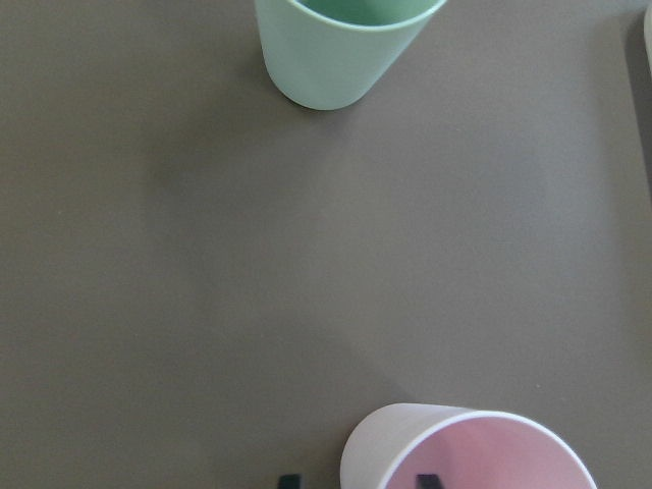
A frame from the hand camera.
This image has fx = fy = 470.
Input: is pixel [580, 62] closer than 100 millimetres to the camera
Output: no
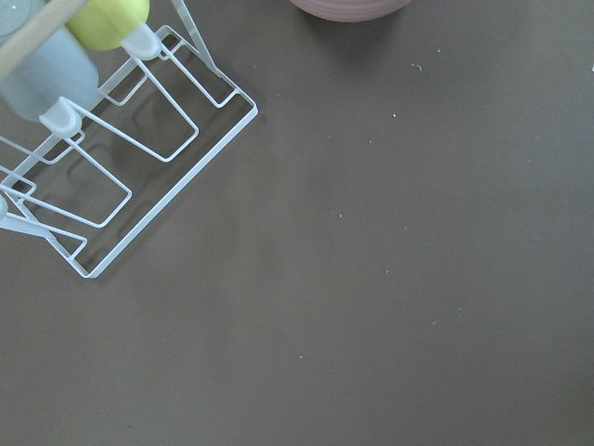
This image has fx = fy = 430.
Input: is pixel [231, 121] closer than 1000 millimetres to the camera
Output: yes
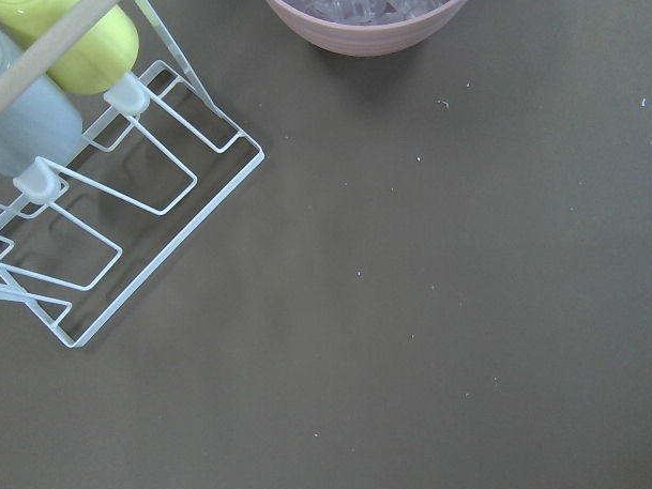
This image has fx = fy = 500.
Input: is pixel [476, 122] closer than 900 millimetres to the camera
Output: yes
